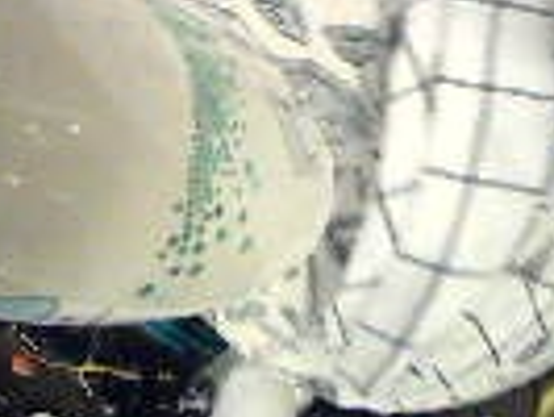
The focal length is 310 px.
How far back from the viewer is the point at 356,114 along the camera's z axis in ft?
0.766

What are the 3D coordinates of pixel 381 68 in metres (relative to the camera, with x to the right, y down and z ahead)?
(0.081, -0.093, 0.218)

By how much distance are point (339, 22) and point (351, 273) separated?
17.8 cm

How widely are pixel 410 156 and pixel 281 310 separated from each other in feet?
0.592

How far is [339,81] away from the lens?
0.735ft

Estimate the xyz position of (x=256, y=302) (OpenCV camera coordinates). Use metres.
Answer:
(-0.016, 0.087, 0.312)

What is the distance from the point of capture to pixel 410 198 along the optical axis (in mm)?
209

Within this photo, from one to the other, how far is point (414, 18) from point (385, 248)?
0.152m

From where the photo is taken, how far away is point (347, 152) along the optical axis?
0.246 m

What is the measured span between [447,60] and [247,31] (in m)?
0.145

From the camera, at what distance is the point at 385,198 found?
0.217m

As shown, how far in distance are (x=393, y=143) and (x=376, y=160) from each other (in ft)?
0.126

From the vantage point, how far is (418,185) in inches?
8.10

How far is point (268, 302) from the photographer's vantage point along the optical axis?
31.0cm

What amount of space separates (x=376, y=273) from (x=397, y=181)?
6.3cm

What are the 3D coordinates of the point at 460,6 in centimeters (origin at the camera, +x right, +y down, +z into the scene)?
(13.2, -11.3, 17.2)

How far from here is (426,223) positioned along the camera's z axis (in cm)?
20.8

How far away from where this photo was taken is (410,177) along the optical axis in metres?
0.207
